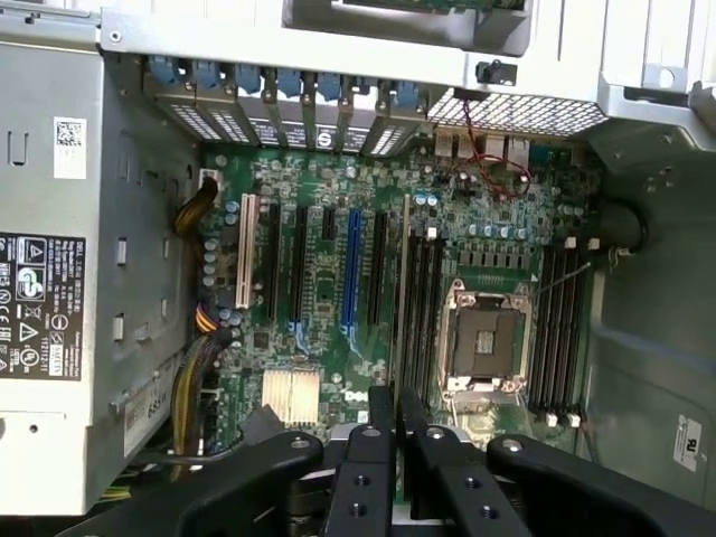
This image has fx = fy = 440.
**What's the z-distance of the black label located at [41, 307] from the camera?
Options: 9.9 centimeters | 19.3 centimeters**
19.3 centimeters

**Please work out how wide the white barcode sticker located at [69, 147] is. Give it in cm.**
1.3 centimeters

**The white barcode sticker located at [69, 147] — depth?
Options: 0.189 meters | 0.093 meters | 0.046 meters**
0.189 meters

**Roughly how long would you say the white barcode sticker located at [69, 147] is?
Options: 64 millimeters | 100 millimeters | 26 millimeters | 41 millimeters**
26 millimeters

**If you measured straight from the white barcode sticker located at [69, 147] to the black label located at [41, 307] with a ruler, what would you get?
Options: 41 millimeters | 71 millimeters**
71 millimeters

